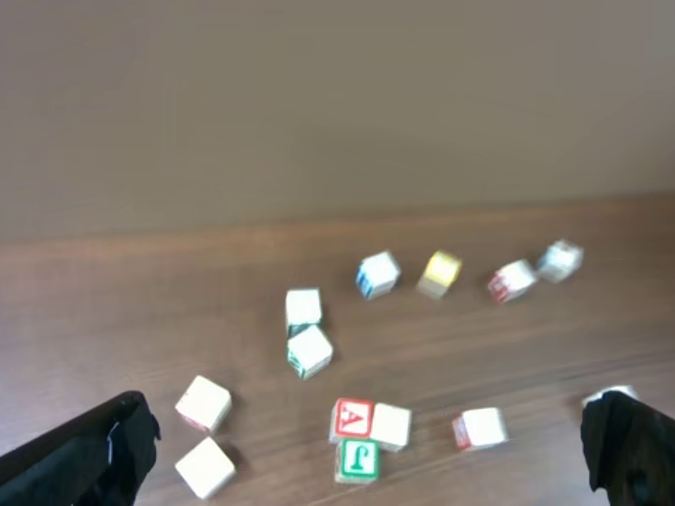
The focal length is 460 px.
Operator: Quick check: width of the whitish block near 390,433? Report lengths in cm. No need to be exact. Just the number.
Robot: 3
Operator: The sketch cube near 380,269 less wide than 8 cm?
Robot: Yes
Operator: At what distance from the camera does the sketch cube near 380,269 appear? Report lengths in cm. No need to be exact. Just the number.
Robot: 46
